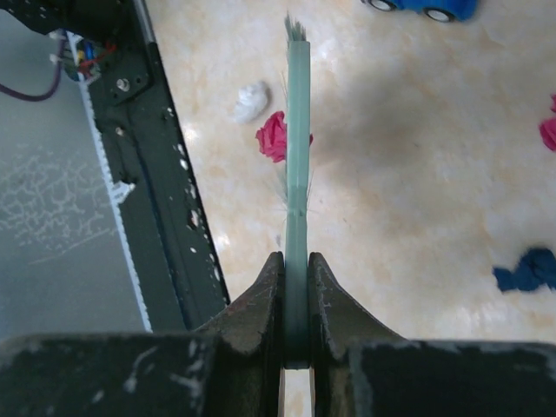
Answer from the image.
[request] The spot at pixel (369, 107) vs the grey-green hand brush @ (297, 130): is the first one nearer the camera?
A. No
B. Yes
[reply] A
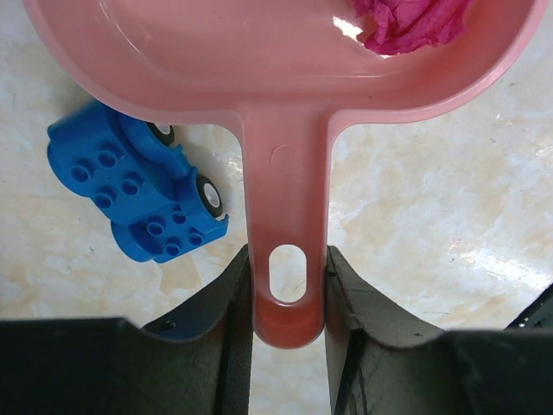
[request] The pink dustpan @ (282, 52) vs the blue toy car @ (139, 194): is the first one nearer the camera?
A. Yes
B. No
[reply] A
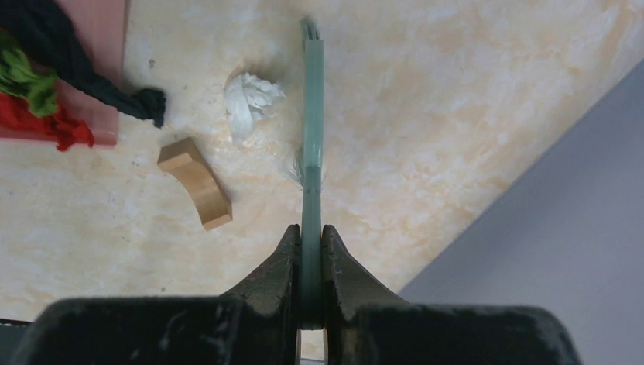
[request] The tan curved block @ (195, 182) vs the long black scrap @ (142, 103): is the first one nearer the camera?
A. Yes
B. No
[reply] B
